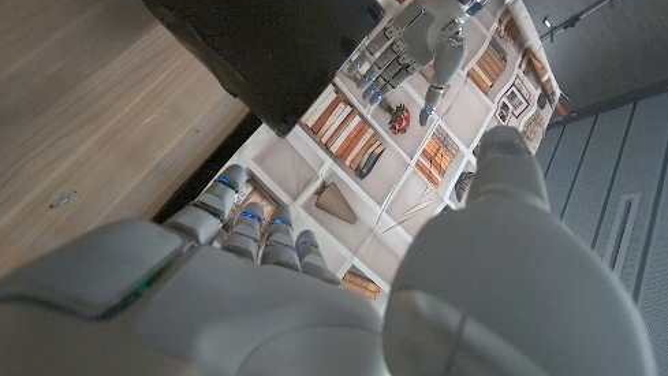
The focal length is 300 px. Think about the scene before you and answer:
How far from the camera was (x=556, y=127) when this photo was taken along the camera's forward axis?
224.5cm

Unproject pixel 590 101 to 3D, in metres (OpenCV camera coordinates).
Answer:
(1.733, -0.534, 2.017)

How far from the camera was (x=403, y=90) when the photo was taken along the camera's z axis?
946 millimetres

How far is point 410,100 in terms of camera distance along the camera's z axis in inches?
37.46

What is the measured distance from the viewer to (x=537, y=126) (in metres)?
1.171

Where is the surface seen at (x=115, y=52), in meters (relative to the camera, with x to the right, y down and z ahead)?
(-0.141, -0.081, 0.203)

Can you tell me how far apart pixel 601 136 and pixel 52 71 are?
251.6 cm

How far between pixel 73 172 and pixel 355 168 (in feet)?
2.146

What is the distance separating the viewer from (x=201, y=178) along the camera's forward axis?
0.734 metres

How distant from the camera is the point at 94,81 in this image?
20.4cm

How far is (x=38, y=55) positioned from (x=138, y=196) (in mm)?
350

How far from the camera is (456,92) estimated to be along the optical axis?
3.397 feet

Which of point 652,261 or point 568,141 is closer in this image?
point 652,261

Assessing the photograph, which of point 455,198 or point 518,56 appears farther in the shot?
point 518,56

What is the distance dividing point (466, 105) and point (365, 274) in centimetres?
64.5

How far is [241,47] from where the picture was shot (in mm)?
153

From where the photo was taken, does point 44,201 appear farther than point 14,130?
Yes

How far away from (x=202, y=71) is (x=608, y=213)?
199.3 cm

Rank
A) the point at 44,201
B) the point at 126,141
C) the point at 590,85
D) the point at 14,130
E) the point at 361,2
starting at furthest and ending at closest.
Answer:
the point at 590,85 → the point at 126,141 → the point at 44,201 → the point at 14,130 → the point at 361,2

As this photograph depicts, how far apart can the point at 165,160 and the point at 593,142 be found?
2386mm

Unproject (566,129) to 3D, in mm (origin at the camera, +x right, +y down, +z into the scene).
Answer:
(1675, -389, 2154)

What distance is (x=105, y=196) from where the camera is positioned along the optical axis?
1.167 ft

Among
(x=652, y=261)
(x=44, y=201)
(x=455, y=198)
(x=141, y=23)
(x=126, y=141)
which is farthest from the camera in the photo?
(x=652, y=261)
